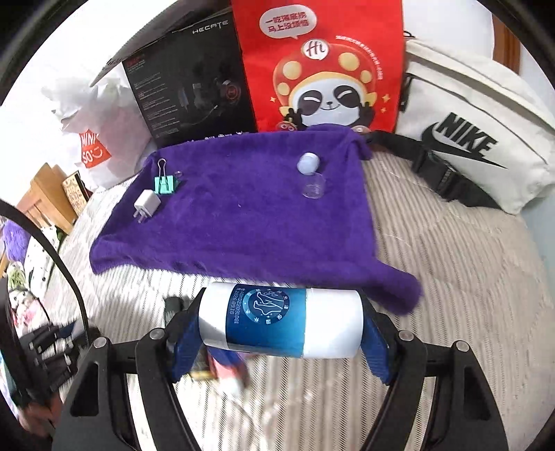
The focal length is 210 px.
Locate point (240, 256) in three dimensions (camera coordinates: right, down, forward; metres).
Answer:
(-0.033, 0.017, 0.168)

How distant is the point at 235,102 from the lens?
287mm

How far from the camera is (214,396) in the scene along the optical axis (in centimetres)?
13.5

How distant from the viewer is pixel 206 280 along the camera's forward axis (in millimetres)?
201

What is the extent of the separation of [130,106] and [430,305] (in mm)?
526

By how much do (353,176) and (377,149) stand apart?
0.130 metres

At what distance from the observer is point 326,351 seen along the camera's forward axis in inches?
3.21

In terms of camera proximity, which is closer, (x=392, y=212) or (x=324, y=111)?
(x=392, y=212)

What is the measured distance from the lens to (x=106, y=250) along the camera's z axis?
0.663 feet

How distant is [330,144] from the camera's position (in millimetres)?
269

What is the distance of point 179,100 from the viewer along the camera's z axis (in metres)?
0.276

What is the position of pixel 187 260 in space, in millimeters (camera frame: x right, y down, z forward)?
(-86, 22, 178)

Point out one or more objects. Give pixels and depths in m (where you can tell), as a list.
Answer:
- white Nike bag (478, 138)
- purple towel (242, 215): 0.239 m
- red panda bag (326, 69): 0.222 m
- teal binder clip (162, 183): 0.284 m
- black carton (194, 93): 0.268 m
- white charger plug (147, 205): 0.252 m

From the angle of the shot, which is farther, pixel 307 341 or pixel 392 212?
pixel 392 212

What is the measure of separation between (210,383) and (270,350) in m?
0.108

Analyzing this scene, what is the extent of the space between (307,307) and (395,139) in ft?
1.003

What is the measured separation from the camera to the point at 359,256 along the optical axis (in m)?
0.154

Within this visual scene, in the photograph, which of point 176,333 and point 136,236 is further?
point 136,236
